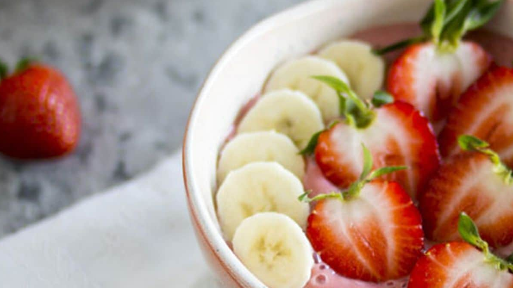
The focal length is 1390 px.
The true length of the banana slice near (x=259, y=195), not its pixel size, is 1.0 inches.
As far as I can tell, the banana slice near (x=259, y=195) is 16.4 inches from the camera.
